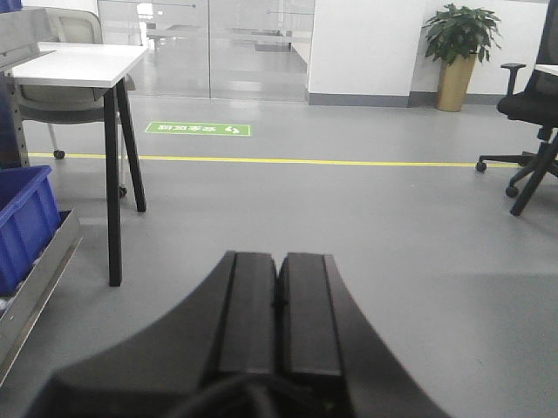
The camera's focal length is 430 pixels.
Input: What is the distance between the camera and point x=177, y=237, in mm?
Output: about 1856 mm
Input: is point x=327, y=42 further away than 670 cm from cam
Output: no
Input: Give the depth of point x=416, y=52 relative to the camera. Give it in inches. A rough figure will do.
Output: about 156 in
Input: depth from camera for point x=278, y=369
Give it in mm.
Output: about 79 mm
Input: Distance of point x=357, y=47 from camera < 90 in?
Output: no
